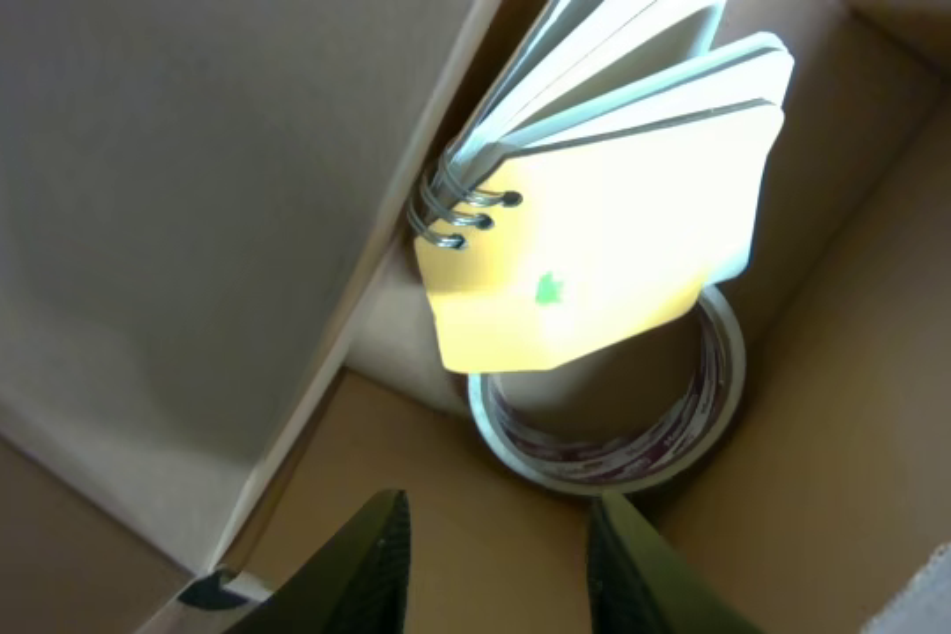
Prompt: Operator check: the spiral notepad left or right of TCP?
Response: right

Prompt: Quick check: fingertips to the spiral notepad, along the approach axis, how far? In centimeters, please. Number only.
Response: 4.4

